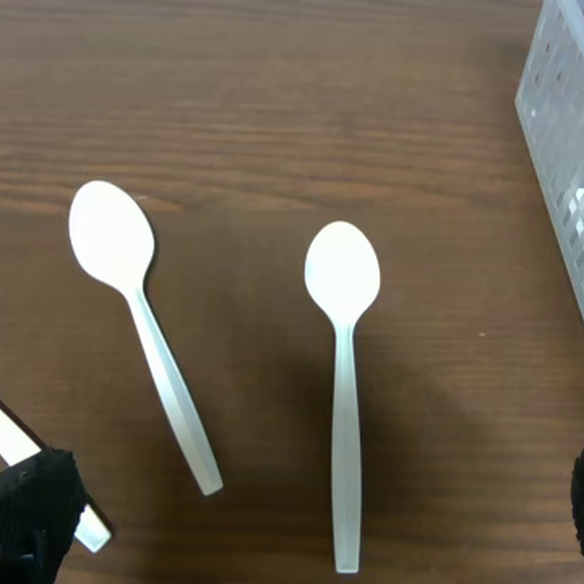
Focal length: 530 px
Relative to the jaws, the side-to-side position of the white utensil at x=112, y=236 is 10.4 centimeters left.
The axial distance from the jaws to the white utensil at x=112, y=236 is 17.9 centimeters.
